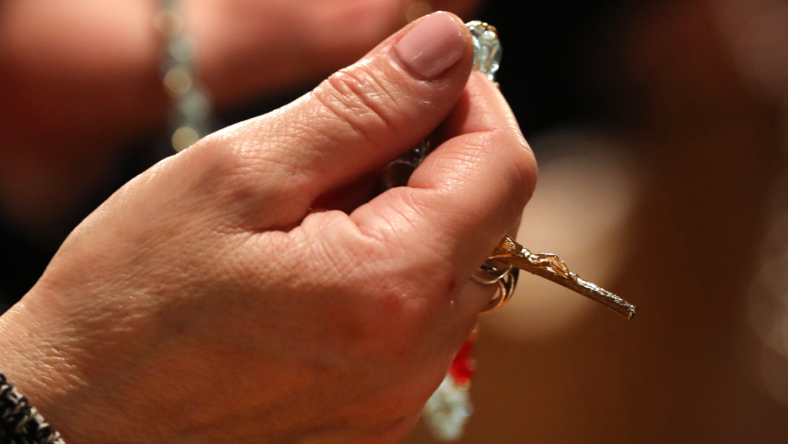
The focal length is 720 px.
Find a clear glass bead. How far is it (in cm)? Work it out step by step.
Position in the image: (486, 48)
Endpoints: (479, 21), (493, 81)
Span in pixels = sqrt((493 - 479)^2 + (81 - 21)^2) = 62 px
Actual span: about 1.1 cm
Distance from the camera = focal length * actual span / span in pixels = 720 * 1.1 / 62 = 12.8 cm
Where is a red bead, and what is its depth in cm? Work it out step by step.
Position in the image: (464, 364)
Endpoints: (459, 385), (471, 335)
Span in pixels = sqrt((471 - 459)^2 + (385 - 335)^2) = 51 px
Actual span: about 1.2 cm
Distance from the camera = focal length * actual span / span in pixels = 720 * 1.2 / 51 = 16.9 cm
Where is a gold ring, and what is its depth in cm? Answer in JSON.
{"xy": [504, 290], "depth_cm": 13.0}
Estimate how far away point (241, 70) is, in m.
0.20
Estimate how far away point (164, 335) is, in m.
0.10
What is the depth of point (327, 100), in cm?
11.2
